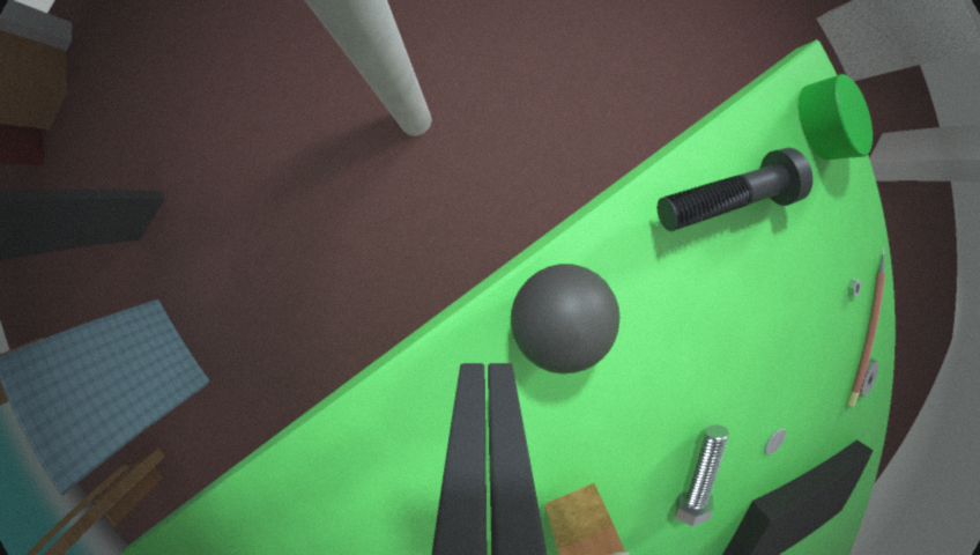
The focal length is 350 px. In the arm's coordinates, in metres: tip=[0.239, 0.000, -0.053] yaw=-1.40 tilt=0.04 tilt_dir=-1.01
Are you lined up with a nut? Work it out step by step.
Nut: pixel (854, 287)
Where the gripper would land: (483, 354)
Error right in the image ≈ 0.282 m
Error up in the image ≈ 0.025 m
Image right, in the arm's axes = (cos(yaw), sin(yaw)) = (cos(-1.40), sin(-1.40)) = (0.170, -0.985)
Image up, in the arm's axes = (-sin(yaw), cos(yaw)) = (0.985, 0.170)
Move = error right × image right + error up × image up = 0.282 × (0.170, -0.985) + 0.025 × (0.985, 0.170) = (0.073, -0.274) m
Goal = tip + move = (0.239, 0.000) + (0.073, -0.274) = (0.312, -0.274) m
Length of the move = √(0.073² + (-0.274)²) = 0.284 m
Lined up (within 0.02 m)? 0.284 ≥ 0.02, so no
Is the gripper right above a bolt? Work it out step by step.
Bolt: pixel (740, 191)
Where the gripper would land: (483, 354)
Error right in the image ≈ 0.117 m
Error up in the image ≈ 0.078 m
Image right, in the arm's axes = (cos(yaw), sin(yaw)) = (cos(-1.40), sin(-1.40)) = (0.170, -0.985)
Image up, in the arm's axes = (-sin(yaw), cos(yaw)) = (0.985, 0.170)
Move = error right × image right + error up × image up = 0.117 × (0.170, -0.985) + 0.078 × (0.985, 0.170) = (0.097, -0.102) m
Goal = tip + move = (0.239, 0.000) + (0.097, -0.102) = (0.336, -0.102) m
Length of the move = √(0.097² + (-0.102)²) = 0.141 m
Lined up (within 0.02 m)? 0.141 ≥ 0.02, so no
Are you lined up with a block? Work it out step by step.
Block: pixel (583, 524)
Where the gripper would land: (483, 354)
Error right in the image ≈ 0.050 m
Error up in the image ≈ -0.092 m
Image right, in the arm's axes = (cos(yaw), sin(yaw)) = (cos(-1.40), sin(-1.40)) = (0.170, -0.985)
Image up, in the arm's axes = (-sin(yaw), cos(yaw)) = (0.985, 0.170)
Move = error right × image right + error up × image up = 0.050 × (0.170, -0.985) + (-0.092) × (0.985, 0.170) = (-0.082, -0.065) m
Goal = tip + move = (0.239, 0.000) + (-0.082, -0.065) = (0.157, -0.065) m
Length of the move = √((-0.082)² + (-0.065)²) = 0.105 m
Lined up (within 0.02 m)? 0.105 ≥ 0.02, so no
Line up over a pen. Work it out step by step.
Pen: pixel (869, 332)
Where the gripper would land: (483, 354)
Error right in the image ≈ 0.342 m
Error up in the image ≈ -0.017 m (measured in the arm's xy plane; from this camera angle, the point appears above the landing spot)
Image right, in the arm's axes = (cos(yaw), sin(yaw)) = (cos(-1.40), sin(-1.40)) = (0.170, -0.985)
Image up, in the arm's axes = (-sin(yaw), cos(yaw)) = (0.985, 0.170)
Move = error right × image right + error up × image up = 0.342 × (0.170, -0.985) + (-0.017) × (0.985, 0.170) = (0.041, -0.340) m
Goal = tip + move = (0.239, 0.000) + (0.041, -0.340) = (0.280, -0.340) m
Length of the move = √(0.041² + (-0.340)²) = 0.342 m
Lined up before moving (within 0.02 m)? 0.342 ≥ 0.02, so no
